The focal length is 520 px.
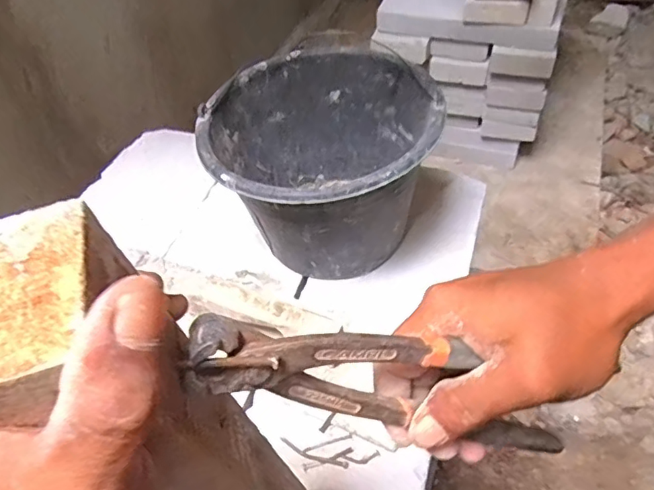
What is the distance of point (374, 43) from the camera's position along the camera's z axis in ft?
5.43

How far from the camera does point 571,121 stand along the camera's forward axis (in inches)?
80.43

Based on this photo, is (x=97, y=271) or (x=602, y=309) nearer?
(x=97, y=271)

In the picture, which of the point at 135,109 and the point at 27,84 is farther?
the point at 135,109

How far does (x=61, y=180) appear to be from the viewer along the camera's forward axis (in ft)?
4.78

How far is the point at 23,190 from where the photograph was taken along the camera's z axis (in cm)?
135.7

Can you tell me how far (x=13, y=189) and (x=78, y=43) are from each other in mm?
429

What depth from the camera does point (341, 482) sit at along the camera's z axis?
0.50 m

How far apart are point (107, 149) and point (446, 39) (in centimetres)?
108.9

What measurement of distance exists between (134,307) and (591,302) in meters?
0.19

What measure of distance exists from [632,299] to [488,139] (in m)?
1.75

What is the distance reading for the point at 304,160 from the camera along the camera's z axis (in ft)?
2.44

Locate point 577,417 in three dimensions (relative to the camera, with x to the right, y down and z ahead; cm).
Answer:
(66.5, 45.8, 139.3)

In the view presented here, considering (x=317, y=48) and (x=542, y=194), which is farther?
(x=317, y=48)

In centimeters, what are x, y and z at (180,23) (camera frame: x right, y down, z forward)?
(-48.8, -73.7, 174.8)

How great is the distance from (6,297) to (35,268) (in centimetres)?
1.0

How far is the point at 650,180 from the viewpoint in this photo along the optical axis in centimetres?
190.0

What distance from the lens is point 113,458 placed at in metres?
0.13

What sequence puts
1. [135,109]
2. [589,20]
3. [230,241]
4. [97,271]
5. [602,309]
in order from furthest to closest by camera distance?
1. [589,20]
2. [135,109]
3. [230,241]
4. [602,309]
5. [97,271]

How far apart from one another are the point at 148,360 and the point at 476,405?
0.15 m

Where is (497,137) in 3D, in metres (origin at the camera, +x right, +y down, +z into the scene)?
(0.604, -0.383, 1.863)

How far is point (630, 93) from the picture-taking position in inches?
85.55

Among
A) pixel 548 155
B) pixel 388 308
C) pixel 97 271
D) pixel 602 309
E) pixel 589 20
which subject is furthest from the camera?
pixel 589 20
